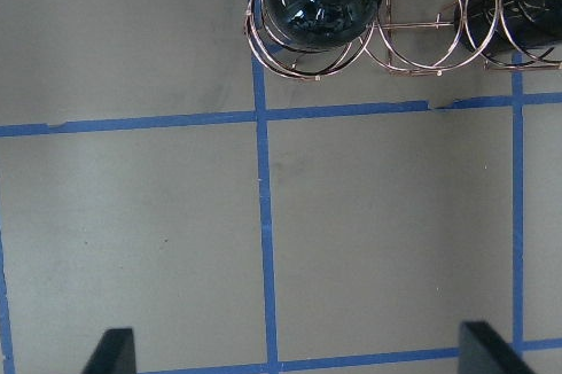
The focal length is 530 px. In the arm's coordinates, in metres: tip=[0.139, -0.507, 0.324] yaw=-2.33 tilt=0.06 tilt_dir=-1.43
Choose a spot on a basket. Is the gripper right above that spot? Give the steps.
Basket: pixel (400, 38)
Going straight down, the gripper lands at: (254, 189)
Offset right in the image ≈ 0.135 m
Offset up in the image ≈ 0.135 m
Image right, in the arm's axes = (cos(yaw), sin(yaw)) = (cos(-2.33), sin(-2.33)) = (-0.688, -0.725)
Image up, in the arm's axes = (-sin(yaw), cos(yaw)) = (0.725, -0.688)
Move = offset right · image right + offset up · image up = 0.135 · (-0.688, -0.725) + 0.135 · (0.725, -0.688) = (0.005, -0.191) m
New position = tip + move = (0.139, -0.507) + (0.005, -0.191) = (0.144, -0.698) m
Length of the move = √(0.005² + (-0.191)²) = 0.191 m
Lined up (within 0.02 m)? 0.191 ≥ 0.02, so no
